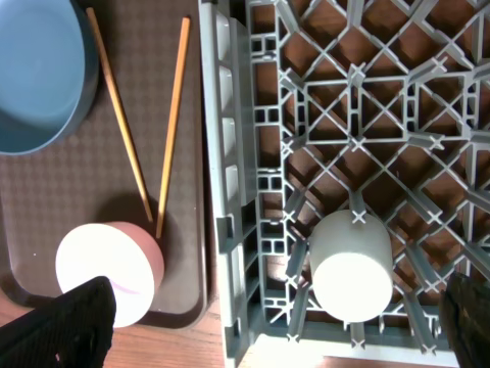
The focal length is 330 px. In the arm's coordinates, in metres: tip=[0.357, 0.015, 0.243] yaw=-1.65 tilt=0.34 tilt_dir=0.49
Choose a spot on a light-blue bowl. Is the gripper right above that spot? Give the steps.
Light-blue bowl: pixel (22, 46)
Going straight down, the gripper lands at: (320, 182)
Error right in the picture ≈ -0.342 m
Error up in the picture ≈ 0.148 m
Picture right, in the arm's axes = (cos(yaw), sin(yaw)) = (cos(-1.65), sin(-1.65)) = (-0.079, -0.997)
Picture up, in the arm's axes = (-sin(yaw), cos(yaw)) = (0.997, -0.079)
Move = error right × picture right + error up × picture up = -0.342 × (-0.079, -0.997) + 0.148 × (0.997, -0.079) = (0.175, 0.329) m
Goal = tip + move = (0.357, 0.015) + (0.175, 0.329) = (0.532, 0.344) m
Length of the move = √(0.175² + 0.329²) = 0.373 m
Lined up (within 0.02 m)? 0.373 ≥ 0.02, so no
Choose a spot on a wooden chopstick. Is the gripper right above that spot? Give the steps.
Wooden chopstick: pixel (177, 92)
Going straight down, the gripper lands at: (320, 182)
Error right in the picture ≈ -0.152 m
Error up in the picture ≈ 0.092 m
Picture right, in the arm's axes = (cos(yaw), sin(yaw)) = (cos(-1.65), sin(-1.65)) = (-0.079, -0.997)
Picture up, in the arm's axes = (-sin(yaw), cos(yaw)) = (0.997, -0.079)
Move = error right × picture right + error up × picture up = -0.152 × (-0.079, -0.997) + 0.092 × (0.997, -0.079) = (0.104, 0.144) m
Goal = tip + move = (0.357, 0.015) + (0.104, 0.144) = (0.461, 0.159) m
Length of the move = √(0.104² + 0.144²) = 0.178 m
Lined up (within 0.02 m)? 0.178 ≥ 0.02, so no
